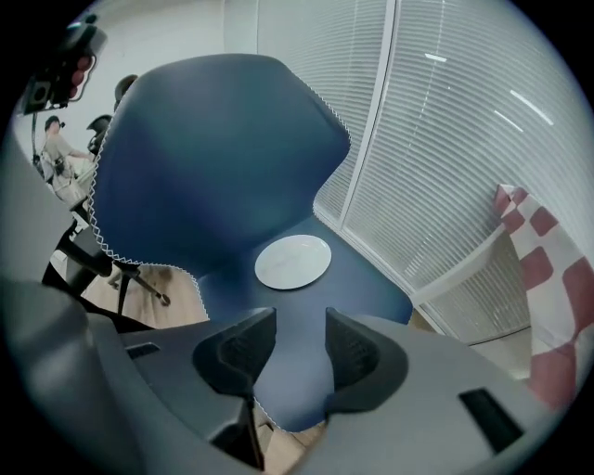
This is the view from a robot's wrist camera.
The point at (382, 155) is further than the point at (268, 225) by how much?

0.169 meters

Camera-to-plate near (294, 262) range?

0.319 meters

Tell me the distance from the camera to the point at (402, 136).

0.400 meters

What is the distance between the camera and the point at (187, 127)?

0.136 meters

